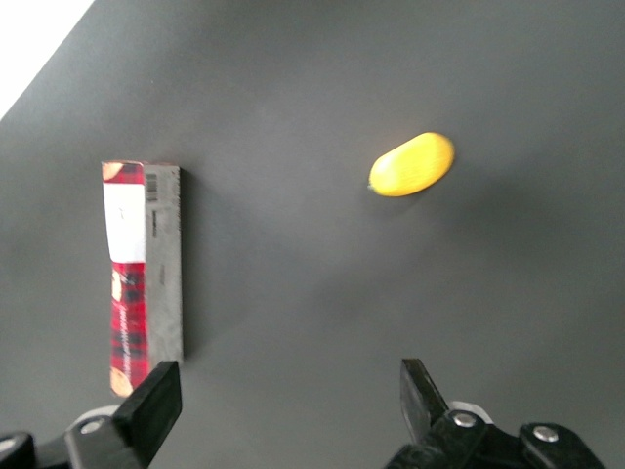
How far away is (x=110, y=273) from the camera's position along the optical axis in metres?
0.454

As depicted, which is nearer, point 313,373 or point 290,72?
point 290,72

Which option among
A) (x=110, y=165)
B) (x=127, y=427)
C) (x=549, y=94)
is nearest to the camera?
(x=127, y=427)

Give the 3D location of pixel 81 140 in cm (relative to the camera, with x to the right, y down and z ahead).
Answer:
(-26.6, -11.3, 42.8)

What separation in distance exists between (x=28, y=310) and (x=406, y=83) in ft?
1.718

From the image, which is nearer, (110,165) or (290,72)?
(110,165)

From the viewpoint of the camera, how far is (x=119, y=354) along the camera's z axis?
1.235 ft

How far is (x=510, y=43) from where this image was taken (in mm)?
372

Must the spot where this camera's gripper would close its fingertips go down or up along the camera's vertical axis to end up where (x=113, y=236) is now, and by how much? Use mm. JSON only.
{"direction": "up", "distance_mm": 55}

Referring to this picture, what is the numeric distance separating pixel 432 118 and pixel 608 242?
0.747 ft

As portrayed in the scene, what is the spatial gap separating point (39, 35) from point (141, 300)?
31.4 cm

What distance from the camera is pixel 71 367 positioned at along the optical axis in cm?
48.2

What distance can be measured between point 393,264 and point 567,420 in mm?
274

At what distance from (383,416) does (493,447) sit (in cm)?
39.4

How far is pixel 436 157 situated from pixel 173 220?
286mm

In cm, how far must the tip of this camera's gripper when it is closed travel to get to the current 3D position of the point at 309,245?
26.8

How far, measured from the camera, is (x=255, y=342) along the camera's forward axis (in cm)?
45.5

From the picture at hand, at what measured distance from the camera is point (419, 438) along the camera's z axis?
0.116 metres

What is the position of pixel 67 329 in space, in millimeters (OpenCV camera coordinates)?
(-311, 113, 472)

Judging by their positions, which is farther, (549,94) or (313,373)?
(313,373)

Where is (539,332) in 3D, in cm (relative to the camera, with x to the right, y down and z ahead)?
(25.0, 10.4, 42.0)

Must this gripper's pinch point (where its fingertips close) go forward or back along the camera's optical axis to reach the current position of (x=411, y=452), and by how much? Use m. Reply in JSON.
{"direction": "back", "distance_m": 0.080}

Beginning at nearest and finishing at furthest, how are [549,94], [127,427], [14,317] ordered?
[127,427] < [549,94] < [14,317]

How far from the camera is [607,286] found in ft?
1.326

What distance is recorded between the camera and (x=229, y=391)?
0.469 meters

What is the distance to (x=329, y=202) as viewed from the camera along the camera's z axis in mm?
417

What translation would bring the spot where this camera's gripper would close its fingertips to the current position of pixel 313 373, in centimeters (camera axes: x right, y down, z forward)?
(1.0, 10.9, 29.1)
